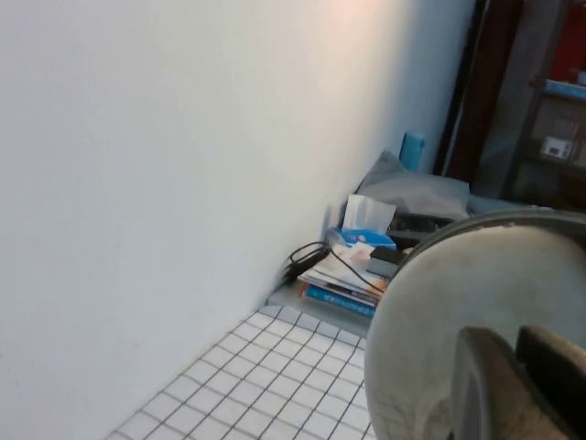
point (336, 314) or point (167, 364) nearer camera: point (167, 364)
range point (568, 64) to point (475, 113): 20.6 inches
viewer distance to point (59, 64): 19.9 inches
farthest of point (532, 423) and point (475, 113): point (475, 113)
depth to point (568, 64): 103.5 inches
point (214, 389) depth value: 34.5 inches
